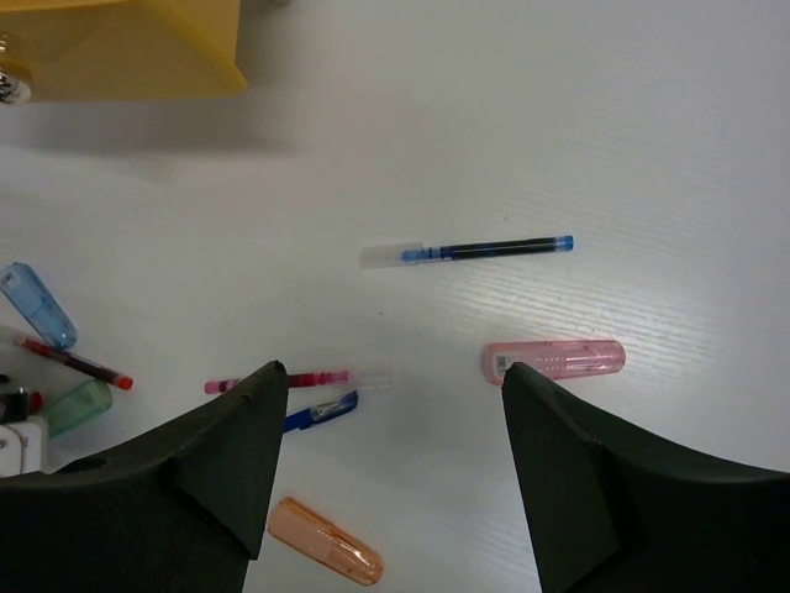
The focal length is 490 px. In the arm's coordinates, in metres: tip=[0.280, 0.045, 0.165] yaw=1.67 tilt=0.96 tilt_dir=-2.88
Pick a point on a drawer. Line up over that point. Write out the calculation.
Drawer: at (125, 51)
Going straight down, the gripper lands at: (457, 356)
Offset right in the picture ≈ -0.137 m
Offset up in the picture ≈ 0.145 m
Picture right, in the arm's axes = (cos(yaw), sin(yaw)) = (cos(1.67), sin(1.67)) = (-0.099, 0.995)
Picture up, in the arm's axes = (-sin(yaw), cos(yaw)) = (-0.995, -0.099)
Move = offset right · picture right + offset up · picture up = -0.137 · (-0.099, 0.995) + 0.145 · (-0.995, -0.099) = (-0.131, -0.151) m
New position = tip + move = (0.280, 0.045) + (-0.131, -0.151) = (0.149, -0.106) m
Distance to move = √((-0.131)² + (-0.151)²) = 0.200 m
Lined up to begin with (within 0.02 m)? 0.200 ≥ 0.02, so no
